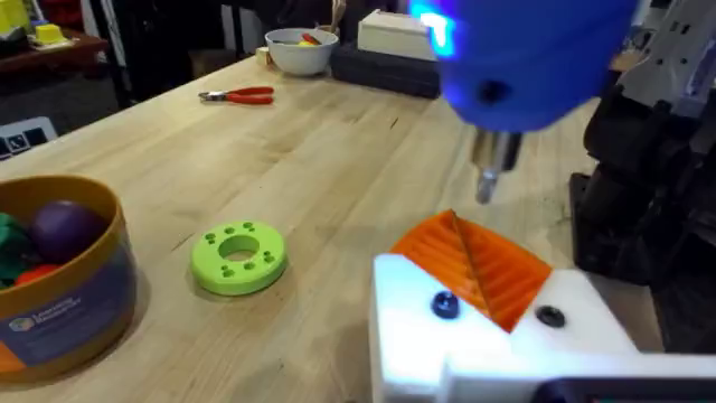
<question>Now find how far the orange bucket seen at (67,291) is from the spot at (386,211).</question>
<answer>31.6 centimetres</answer>
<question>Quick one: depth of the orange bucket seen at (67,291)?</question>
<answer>25.9 centimetres</answer>
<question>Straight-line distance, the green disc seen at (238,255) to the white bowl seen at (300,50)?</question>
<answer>53.9 centimetres</answer>
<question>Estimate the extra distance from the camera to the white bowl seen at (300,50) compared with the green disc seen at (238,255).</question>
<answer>40.4 centimetres</answer>
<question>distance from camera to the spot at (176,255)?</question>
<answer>40.4 centimetres</answer>
